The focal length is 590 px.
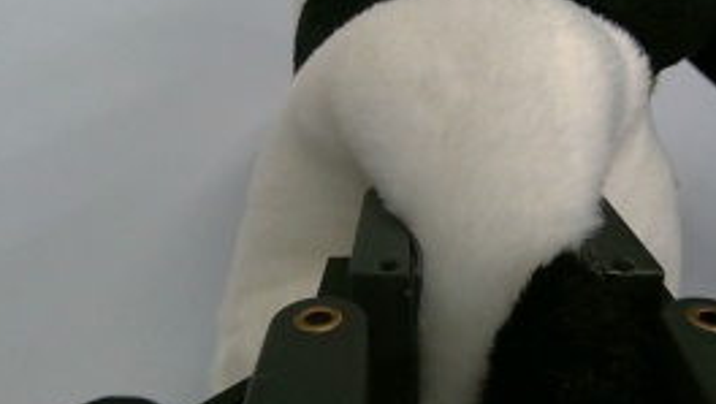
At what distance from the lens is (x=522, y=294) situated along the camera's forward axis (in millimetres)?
78

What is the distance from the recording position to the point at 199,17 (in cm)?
29.4

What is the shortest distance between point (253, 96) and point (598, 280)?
230 millimetres

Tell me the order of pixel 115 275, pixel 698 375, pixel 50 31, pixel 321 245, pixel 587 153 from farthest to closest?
pixel 50 31, pixel 115 275, pixel 321 245, pixel 587 153, pixel 698 375

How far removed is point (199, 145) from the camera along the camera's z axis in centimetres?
25.4

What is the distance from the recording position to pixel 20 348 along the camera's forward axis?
0.624 ft

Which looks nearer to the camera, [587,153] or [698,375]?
[698,375]

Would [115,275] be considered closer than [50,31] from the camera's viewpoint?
Yes

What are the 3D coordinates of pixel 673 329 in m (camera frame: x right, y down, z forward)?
(0.036, 0.015, 0.064)

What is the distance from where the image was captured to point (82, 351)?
0.642ft

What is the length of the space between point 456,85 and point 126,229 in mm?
167

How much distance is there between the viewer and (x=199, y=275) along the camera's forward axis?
0.730 feet

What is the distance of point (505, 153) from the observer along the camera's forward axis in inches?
3.27

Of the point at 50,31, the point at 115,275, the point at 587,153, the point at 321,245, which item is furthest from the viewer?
the point at 50,31

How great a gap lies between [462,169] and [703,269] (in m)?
0.321

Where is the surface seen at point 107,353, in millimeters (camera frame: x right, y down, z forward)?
(-79, 48, 197)

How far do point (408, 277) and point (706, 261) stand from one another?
1.107 ft

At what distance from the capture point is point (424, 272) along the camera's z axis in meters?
0.087

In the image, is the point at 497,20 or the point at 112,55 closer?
the point at 497,20

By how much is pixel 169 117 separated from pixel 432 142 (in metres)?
0.191

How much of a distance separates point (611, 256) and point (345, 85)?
5.0 cm

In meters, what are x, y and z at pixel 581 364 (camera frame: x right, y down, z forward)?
(0.027, 0.020, 0.069)

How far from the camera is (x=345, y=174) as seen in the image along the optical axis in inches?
4.53
